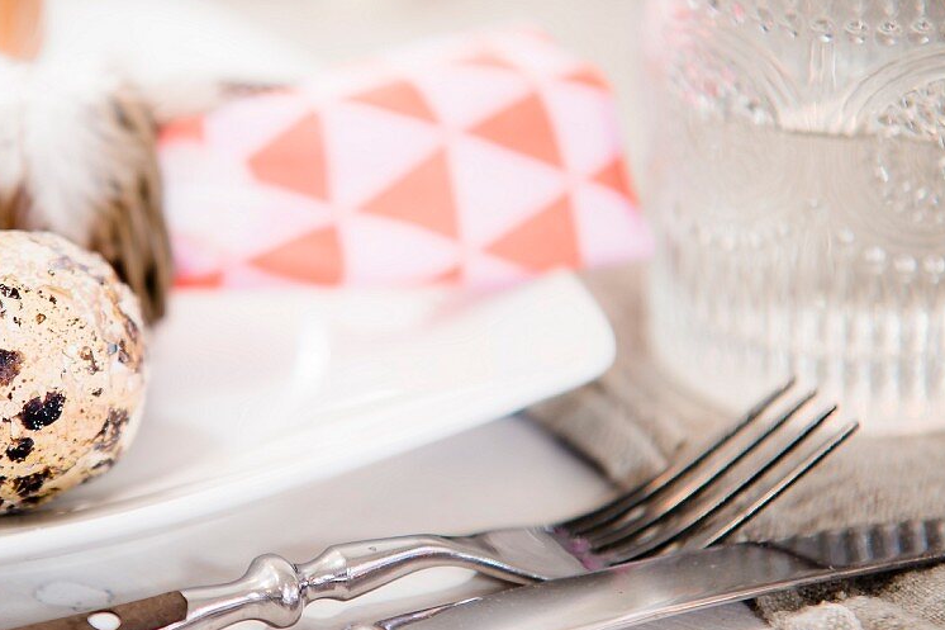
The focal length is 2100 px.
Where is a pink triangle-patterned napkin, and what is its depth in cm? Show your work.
Pixel: (407, 171)
Edge pixels: (169, 197), (621, 151)
Apparent span = √((621 - 169)² + (197 - 151)²) = 454 px
Real span ≈ 7.7 cm
Depth = focal length × real span / apparent span = 2100 × 7.7 / 454 = 35.6 cm
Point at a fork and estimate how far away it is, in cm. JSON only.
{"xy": [283, 591], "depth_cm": 27.8}
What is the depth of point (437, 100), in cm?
36.0
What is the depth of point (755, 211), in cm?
33.6
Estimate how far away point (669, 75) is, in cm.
34.3
